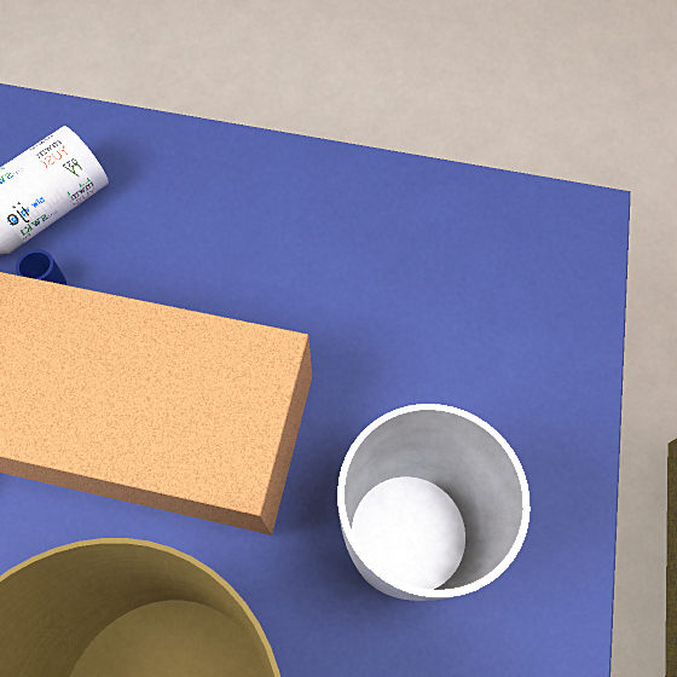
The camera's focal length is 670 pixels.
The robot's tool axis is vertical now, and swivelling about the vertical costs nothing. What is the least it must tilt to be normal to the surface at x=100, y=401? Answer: approximately 0°
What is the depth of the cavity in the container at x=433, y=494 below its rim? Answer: approximately 15.0cm
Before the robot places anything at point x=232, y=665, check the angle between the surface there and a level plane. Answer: approximately 0°
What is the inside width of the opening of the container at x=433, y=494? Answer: approximately 10.4cm
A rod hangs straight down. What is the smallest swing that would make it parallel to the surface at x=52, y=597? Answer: approximately 7°
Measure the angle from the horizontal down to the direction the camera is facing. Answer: approximately 65°
